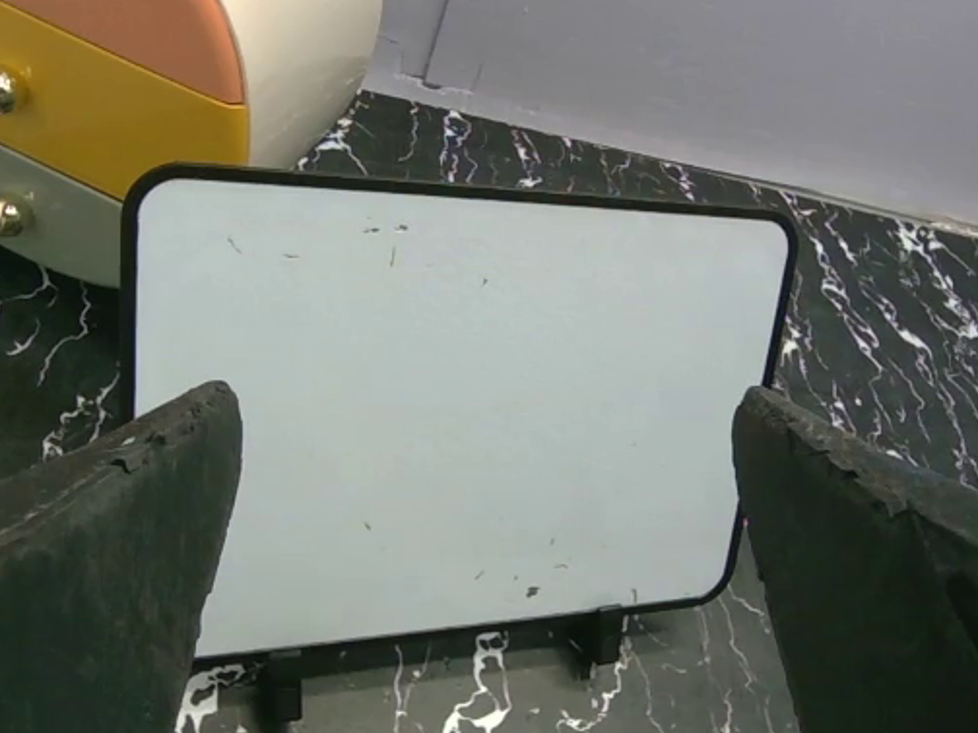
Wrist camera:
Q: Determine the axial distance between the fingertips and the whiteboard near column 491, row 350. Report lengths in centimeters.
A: 13.3 centimeters.
